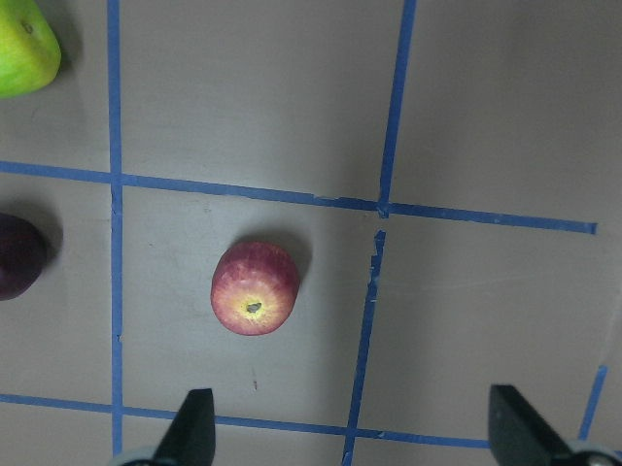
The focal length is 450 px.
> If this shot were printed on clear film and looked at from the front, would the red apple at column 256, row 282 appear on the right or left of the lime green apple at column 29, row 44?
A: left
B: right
B
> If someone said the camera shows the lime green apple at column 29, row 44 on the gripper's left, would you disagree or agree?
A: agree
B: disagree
A
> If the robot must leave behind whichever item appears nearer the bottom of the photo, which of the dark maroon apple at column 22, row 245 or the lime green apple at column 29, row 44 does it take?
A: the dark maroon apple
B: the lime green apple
B
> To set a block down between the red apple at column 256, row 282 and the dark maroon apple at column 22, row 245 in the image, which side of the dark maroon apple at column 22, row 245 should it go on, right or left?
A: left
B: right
B
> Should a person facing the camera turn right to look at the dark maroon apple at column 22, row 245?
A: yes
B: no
A
